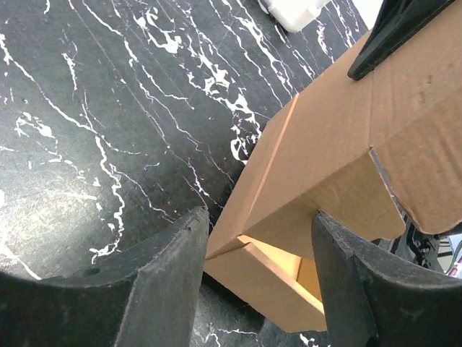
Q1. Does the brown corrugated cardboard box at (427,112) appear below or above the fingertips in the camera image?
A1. above

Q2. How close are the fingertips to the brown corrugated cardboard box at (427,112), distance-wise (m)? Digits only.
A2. 0.083

